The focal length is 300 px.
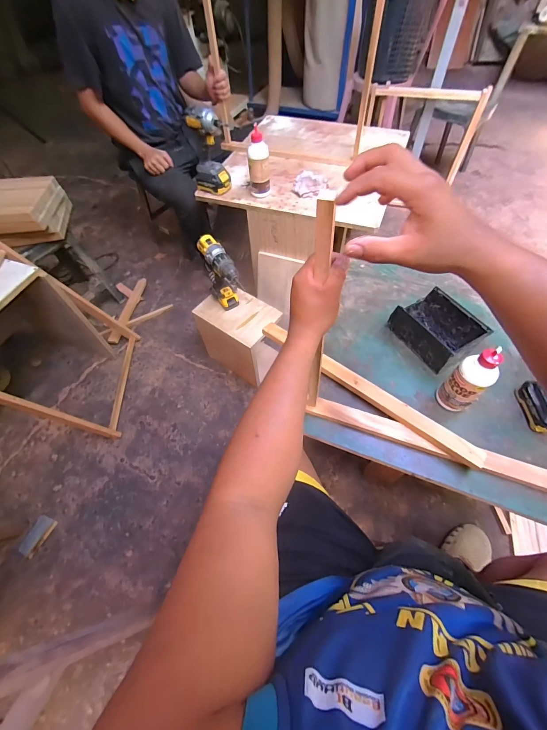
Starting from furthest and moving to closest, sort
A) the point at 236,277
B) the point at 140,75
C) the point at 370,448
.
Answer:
the point at 140,75, the point at 236,277, the point at 370,448

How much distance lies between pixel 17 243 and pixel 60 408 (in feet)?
2.110

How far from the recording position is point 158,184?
1.249 meters

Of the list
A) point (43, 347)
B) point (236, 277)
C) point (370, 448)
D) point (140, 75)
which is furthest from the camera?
point (43, 347)

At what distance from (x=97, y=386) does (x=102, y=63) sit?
1.171 metres

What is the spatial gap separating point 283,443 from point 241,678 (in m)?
0.206

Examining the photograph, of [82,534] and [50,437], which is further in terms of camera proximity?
[50,437]

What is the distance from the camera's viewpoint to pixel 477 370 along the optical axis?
60.6 cm

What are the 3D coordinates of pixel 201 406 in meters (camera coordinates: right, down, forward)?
(-0.296, 0.169, 1.245)

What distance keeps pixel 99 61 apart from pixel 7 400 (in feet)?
3.821

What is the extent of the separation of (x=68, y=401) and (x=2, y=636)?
0.743m

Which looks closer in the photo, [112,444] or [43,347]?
[112,444]

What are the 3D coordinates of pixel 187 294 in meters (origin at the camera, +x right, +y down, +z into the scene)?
(-0.444, -0.366, 1.576)

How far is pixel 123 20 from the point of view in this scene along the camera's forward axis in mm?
1003

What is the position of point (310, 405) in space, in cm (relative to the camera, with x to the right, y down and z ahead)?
(8.7, 9.6, 71.3)

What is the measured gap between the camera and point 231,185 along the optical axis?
1109 mm

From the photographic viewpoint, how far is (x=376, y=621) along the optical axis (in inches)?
10.16

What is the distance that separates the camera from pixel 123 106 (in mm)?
1142

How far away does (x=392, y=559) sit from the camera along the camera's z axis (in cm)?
45.3

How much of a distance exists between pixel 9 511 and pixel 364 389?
1.264 meters

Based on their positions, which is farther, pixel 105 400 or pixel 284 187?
pixel 105 400

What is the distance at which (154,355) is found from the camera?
1396 millimetres

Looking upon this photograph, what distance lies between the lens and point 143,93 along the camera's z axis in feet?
3.723
